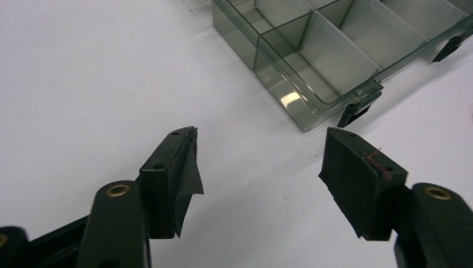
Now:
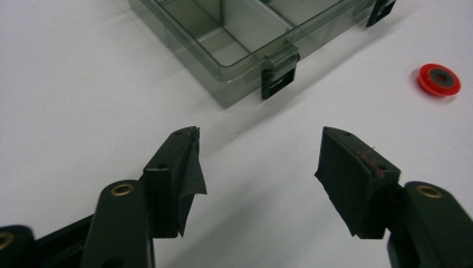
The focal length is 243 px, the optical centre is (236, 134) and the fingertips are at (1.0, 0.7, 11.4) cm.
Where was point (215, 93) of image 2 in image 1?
[295, 116]
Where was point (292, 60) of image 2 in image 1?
[375, 97]
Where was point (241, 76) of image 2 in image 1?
[333, 110]
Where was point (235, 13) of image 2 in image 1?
[317, 44]
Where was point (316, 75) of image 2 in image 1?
[384, 106]
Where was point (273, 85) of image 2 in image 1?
[352, 116]
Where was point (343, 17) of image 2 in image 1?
[417, 55]
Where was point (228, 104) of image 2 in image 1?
[308, 129]
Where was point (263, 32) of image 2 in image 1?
[347, 66]
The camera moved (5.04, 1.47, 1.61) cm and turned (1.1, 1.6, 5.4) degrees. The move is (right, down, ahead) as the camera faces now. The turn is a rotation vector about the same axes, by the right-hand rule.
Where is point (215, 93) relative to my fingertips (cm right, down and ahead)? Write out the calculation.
In image 1: (295, 116)
Lens distortion: small
With the camera's turn undone = (295, 116) rotated by (-1.1, -1.6, -5.4) degrees = (286, 116)
Disparity in x = 286 - 215 = 71 px
Pixels from centre = 286 - 236 = 50 px
Depth = (focal length × move right - pixels from centre × move ahead) / disparity = (243 × 5.04 - 50 × 1.61) / 71 = (1224.72 - 80.5) / 71 = 1144.22 / 71 = 16.1 cm
Right of the camera = (x - centre x) × depth / focal length = (215 - 236) × 16.1 / 243 = -1.4 cm
Down from the camera = (y - centre y) × depth / focal length = (93 - 134) × 16.1 / 243 = -2.7 cm
From the fingertips = (right, down, depth) - fingertips = (-1.4, -2.7, 16.1) - (1.0, 0.7, 11.4) = (-2.4, -3.4, 4.7) cm
Between the fingers? no
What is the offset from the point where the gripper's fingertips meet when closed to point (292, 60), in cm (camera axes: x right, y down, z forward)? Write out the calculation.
In image 1: (375, 97)
Lens distortion: small
With the camera's turn undone = (375, 97) rotated by (-1.1, -1.6, -5.4) degrees = (362, 90)
Disparity in x = 362 - 292 = 70 px
Pixels from centre = 362 - 236 = 126 px
Depth = (focal length × move right - pixels from centre × move ahead) / disparity = (243 × 5.04 - 126 × 1.61) / 70 = (1224.72 - 202.86) / 70 = 1021.86 / 70 = 14.6 cm
Right of the camera = (x - centre x) × depth / focal length = (292 - 236) × 14.6 / 243 = 3.4 cm
Down from the camera = (y - centre y) × depth / focal length = (60 - 134) × 14.6 / 243 = -4.4 cm
From the fingertips = (right, down, depth) - fingertips = (3.4, -4.4, 14.6) - (1.0, 0.7, 11.4) = (2.4, -5.1, 3.2) cm
Between the fingers? no
